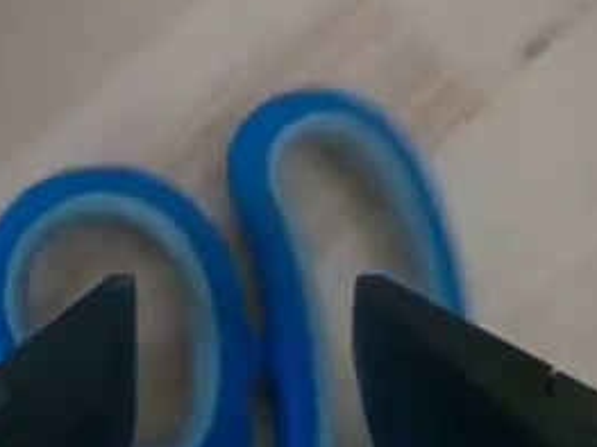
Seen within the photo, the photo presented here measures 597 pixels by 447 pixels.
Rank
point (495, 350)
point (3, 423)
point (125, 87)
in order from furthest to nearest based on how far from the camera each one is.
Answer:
point (125, 87) > point (495, 350) > point (3, 423)

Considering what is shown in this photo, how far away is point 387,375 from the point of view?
3.78 inches

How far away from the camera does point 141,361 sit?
109mm

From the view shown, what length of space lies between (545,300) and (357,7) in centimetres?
5.9

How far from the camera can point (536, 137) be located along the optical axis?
0.136 metres

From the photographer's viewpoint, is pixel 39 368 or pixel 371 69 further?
pixel 371 69

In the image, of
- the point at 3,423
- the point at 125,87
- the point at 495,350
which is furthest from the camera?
the point at 125,87

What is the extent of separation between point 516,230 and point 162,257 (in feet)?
0.200

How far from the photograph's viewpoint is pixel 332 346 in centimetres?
11.9

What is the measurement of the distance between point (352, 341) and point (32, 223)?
5.1 cm

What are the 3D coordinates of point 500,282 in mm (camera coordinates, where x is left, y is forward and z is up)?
(-33, 131, -10)

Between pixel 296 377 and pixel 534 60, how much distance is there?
0.071 meters

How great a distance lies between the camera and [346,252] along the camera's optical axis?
0.123m

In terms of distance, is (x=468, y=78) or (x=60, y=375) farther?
(x=468, y=78)

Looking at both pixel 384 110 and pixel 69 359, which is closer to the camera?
pixel 69 359

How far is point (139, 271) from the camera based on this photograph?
0.361 ft

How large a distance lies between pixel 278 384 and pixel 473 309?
0.038 m

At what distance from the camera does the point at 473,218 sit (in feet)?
0.428

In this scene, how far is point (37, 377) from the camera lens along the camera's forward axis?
0.073 metres

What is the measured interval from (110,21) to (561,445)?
88 mm

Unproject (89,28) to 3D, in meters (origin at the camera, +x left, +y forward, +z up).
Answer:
(0.033, 0.115, 0.031)

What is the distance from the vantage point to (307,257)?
0.389 ft

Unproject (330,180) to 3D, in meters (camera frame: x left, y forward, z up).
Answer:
(-0.005, 0.123, 0.007)
